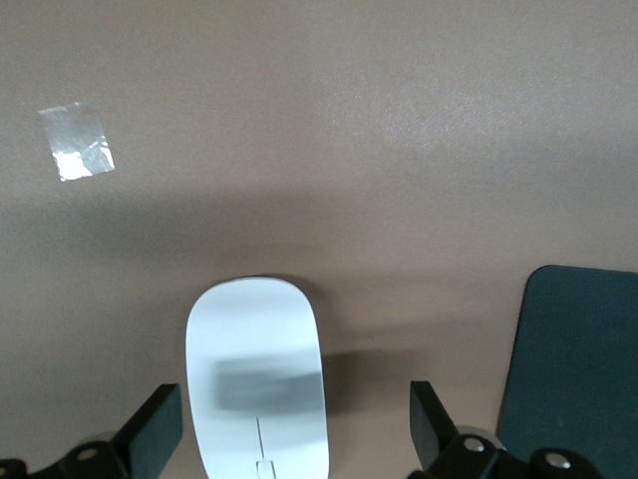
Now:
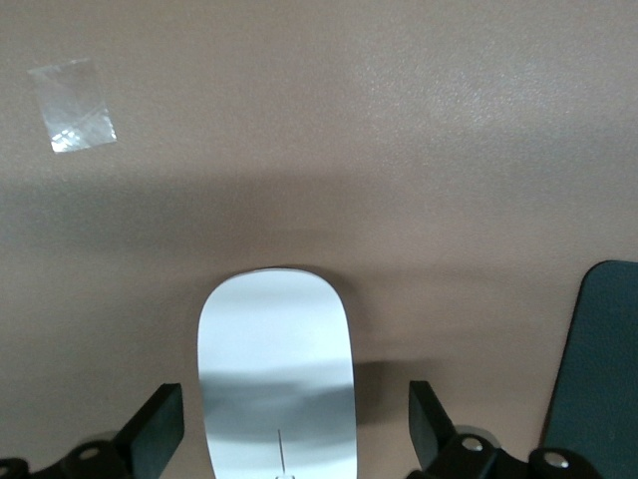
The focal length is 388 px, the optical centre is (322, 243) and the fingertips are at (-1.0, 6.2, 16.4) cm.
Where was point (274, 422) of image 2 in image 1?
[252, 413]
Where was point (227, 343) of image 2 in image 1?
[212, 344]
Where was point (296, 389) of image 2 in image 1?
[270, 383]
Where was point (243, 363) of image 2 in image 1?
[225, 361]
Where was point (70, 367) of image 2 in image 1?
[73, 369]
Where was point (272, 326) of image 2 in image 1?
[250, 328]
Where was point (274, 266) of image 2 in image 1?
[252, 276]
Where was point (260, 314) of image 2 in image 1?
[240, 318]
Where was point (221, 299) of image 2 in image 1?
[207, 305]
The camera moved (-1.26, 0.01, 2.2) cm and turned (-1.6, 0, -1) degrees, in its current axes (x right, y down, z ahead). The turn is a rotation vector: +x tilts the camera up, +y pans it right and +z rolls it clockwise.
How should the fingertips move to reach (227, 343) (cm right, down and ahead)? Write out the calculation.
In image 1: (212, 344)
Lens distortion: small
Corrected for the turn = (212, 344) rotated by (1.6, 0, 1) degrees = (211, 331)
Disparity in x = 211 − 227 = -16 px
Pixels from centre = 211 − 322 = -111 px
Depth = (focal length × move right − pixels from centre × move ahead) / disparity = (388 × (-1.26) − (-111) × 2.2) / (-16) = (-488.88 − (-244.2)) / (-16) = -244.68 / (-16) = 15.3 cm
Right of the camera = (x − centre x) × depth / focal length = (227 − 322) × 15.3 / 388 = -3.7 cm
Down from the camera = (y − centre y) × depth / focal length = (343 − 243) × 15.3 / 388 = 3.9 cm
Offset = (right, down, depth) − fingertips = (-3.7, 3.9, 15.3) − (-1.0, 6.2, 16.4) = (-2.7, -2.3, -1.1) cm
Would closing now pinch that exact spot? no
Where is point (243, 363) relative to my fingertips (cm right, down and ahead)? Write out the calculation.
In image 1: (225, 361)
Lens distortion: small
Corrected for the turn = (225, 361) rotated by (1.6, 0, 1) degrees = (224, 348)
Disparity in x = 224 − 243 = -19 px
Pixels from centre = 224 − 322 = -98 px
Depth = (focal length × move right − pixels from centre × move ahead) / disparity = (388 × (-1.26) − (-98) × 2.2) / (-19) = (-488.88 − (-215.6)) / (-19) = -273.28 / (-19) = 14.4 cm
Right of the camera = (x − centre x) × depth / focal length = (243 − 322) × 14.4 / 388 = -2.9 cm
Down from the camera = (y − centre y) × depth / focal length = (363 − 243) × 14.4 / 388 = 4.5 cm
Offset = (right, down, depth) − fingertips = (-2.9, 4.5, 14.4) − (-1.0, 6.2, 16.4) = (-1.9, -1.7, -2.0) cm
Would closing now pinch that exact spot? no
